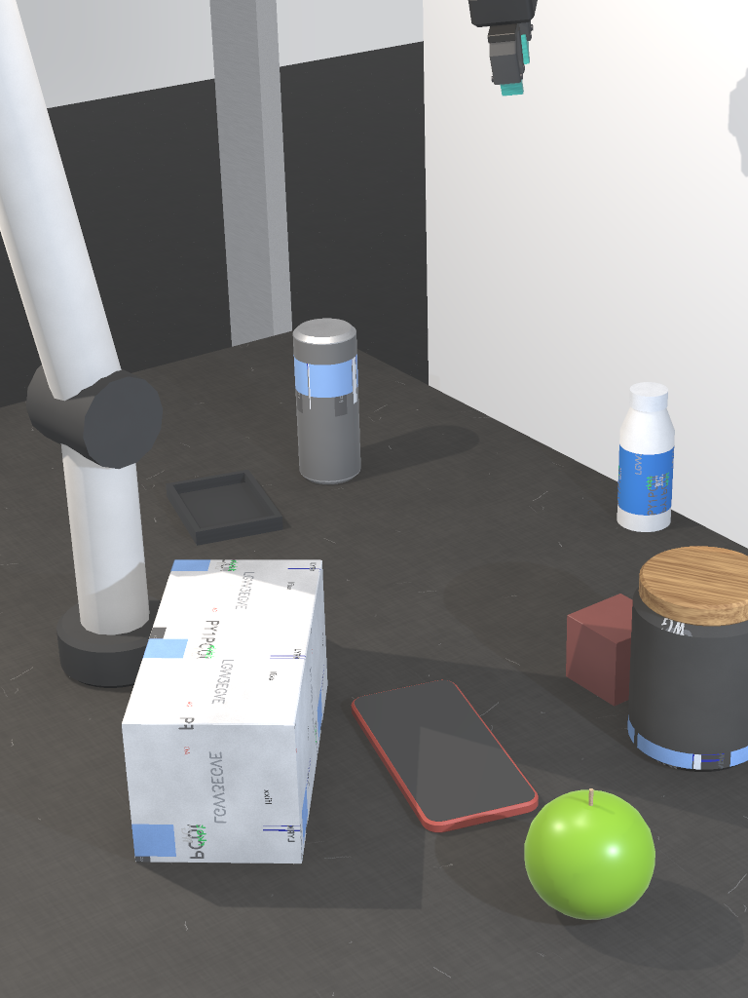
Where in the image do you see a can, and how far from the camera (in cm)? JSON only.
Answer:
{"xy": [327, 401], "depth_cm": 155.5}

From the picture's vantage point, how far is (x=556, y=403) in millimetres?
1888

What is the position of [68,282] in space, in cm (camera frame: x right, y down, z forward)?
(-19.3, -13.7, 117.8)

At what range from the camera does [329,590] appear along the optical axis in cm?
142.4

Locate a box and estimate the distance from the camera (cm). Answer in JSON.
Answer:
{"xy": [228, 713], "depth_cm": 108.5}

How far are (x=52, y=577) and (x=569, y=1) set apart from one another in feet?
2.354

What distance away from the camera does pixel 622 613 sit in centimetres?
127.9

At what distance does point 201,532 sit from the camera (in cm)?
149.3

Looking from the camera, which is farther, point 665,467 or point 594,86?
point 594,86

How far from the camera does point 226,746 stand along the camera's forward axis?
1.083 meters

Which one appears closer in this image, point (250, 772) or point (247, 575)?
point (250, 772)

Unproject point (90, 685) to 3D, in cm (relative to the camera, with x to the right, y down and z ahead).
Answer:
(-19.9, 13.1, 130.8)

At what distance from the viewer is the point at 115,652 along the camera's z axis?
128.7 cm

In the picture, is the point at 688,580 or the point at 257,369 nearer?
the point at 688,580

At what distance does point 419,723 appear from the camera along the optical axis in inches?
48.72

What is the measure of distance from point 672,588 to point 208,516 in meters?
0.498

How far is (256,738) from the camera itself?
1.079 meters

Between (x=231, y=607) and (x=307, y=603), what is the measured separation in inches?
1.93

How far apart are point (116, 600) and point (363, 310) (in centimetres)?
294.8
